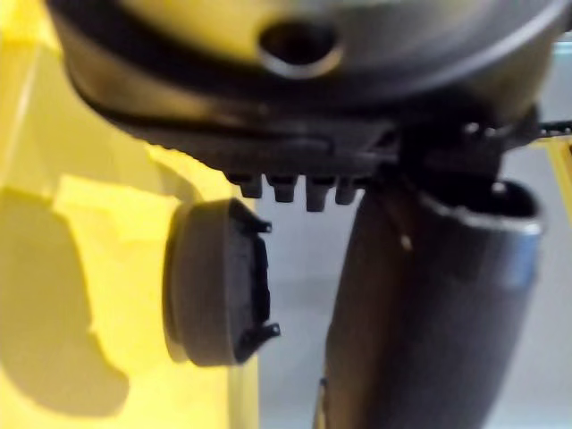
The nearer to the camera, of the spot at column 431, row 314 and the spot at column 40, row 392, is the spot at column 431, row 314.
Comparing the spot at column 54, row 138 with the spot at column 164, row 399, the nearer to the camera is the spot at column 54, row 138.
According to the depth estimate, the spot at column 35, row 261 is 99 mm from the camera.
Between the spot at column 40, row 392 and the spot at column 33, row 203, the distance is 71 mm.
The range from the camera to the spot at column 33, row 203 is 100 mm.
